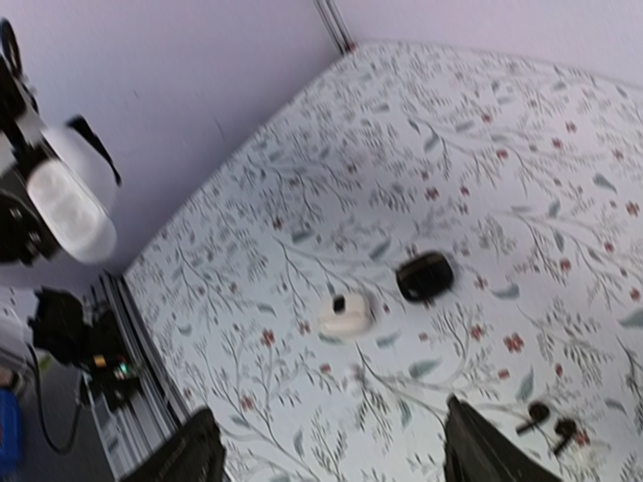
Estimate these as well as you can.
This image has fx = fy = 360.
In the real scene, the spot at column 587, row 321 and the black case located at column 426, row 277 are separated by 6.2 inches, point to point.
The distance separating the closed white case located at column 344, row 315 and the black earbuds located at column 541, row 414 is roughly 7.8 inches.
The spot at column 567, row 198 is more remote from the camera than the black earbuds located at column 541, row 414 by 3.9 inches.
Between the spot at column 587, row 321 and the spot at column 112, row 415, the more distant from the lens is the spot at column 112, row 415.
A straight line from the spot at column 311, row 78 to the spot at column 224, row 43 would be 9.1 inches long.
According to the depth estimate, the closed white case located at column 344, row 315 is 13.1 inches from the camera.
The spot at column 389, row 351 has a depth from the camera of 12.5 inches.
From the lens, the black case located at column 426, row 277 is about 12.6 inches away.
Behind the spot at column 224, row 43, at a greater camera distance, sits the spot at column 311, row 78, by 6.3 inches.
